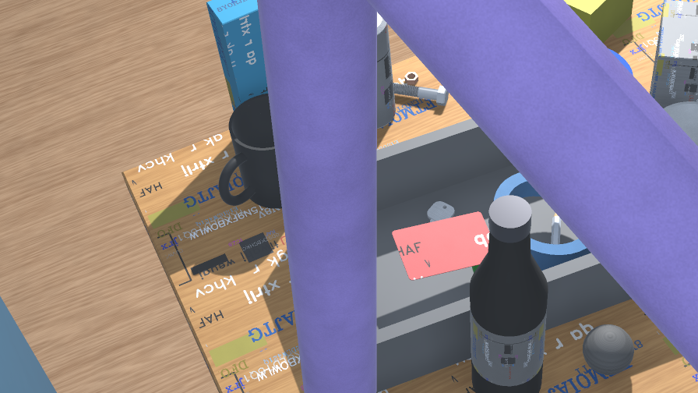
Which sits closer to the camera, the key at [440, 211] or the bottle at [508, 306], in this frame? bottle
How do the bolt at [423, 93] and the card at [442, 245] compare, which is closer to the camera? card
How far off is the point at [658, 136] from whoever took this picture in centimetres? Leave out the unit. 29.5
